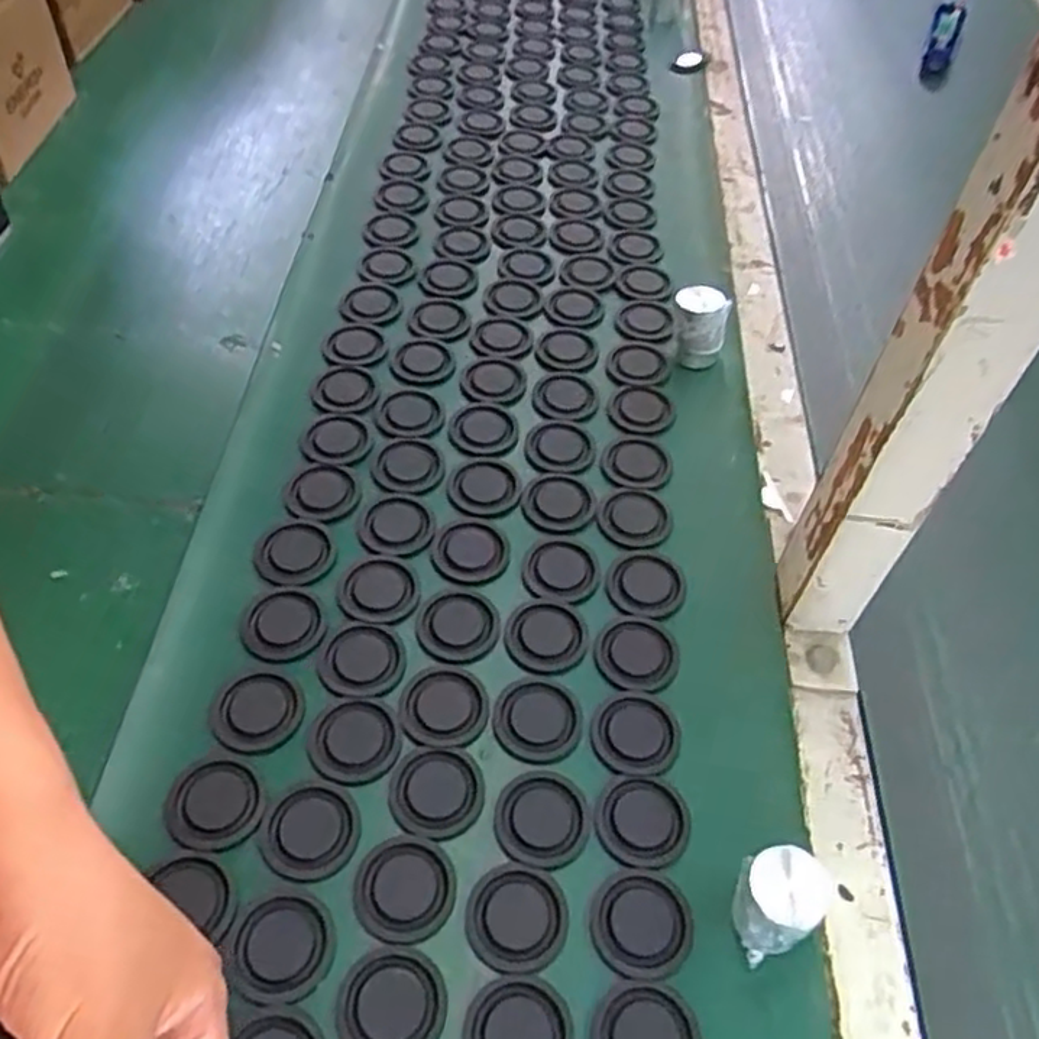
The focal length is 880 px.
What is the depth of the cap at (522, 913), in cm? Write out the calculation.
Edge pixels: (516, 866), (516, 973)
True size ≈ 4.9 cm
Apparent size = 973 − 866 = 107 px
Distance = focal length × true size ÷ apparent size = 880 × 4.9 ÷ 107 = 40.3 cm
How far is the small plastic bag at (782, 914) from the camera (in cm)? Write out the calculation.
Edge pixels: (780, 845), (780, 955)
True size ≈ 4.9 cm
Apparent size = 955 − 845 = 110 px
Distance = focal length × true size ÷ apparent size = 880 × 4.9 ÷ 110 = 39.2 cm
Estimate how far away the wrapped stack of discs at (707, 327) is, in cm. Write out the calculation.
Edge pixels: (703, 285), (703, 369)
True size ≈ 6.0 cm
Apparent size = 369 − 285 = 84 px
Distance = focal length × true size ÷ apparent size = 880 × 6.0 ÷ 84 = 62.9 cm
